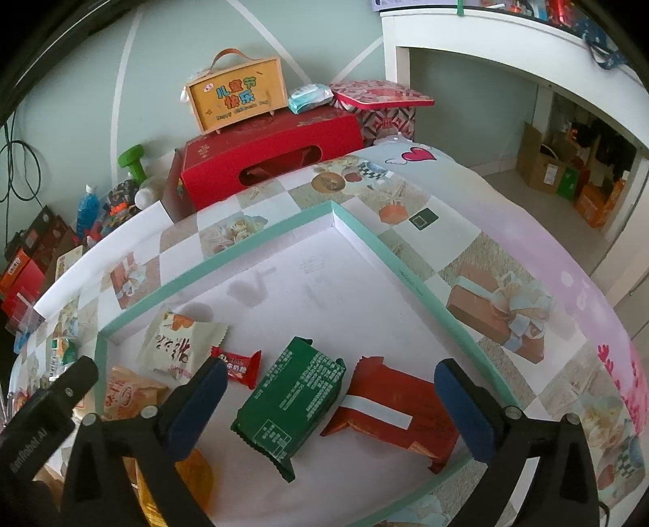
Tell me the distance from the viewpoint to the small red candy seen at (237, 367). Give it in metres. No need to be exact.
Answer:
0.16 metres.
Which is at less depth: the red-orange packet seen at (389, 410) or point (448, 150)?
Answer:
It looks like the red-orange packet seen at (389, 410) is nearer.
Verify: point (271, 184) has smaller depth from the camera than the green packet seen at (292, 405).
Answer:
nope
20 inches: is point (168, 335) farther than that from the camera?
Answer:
nope
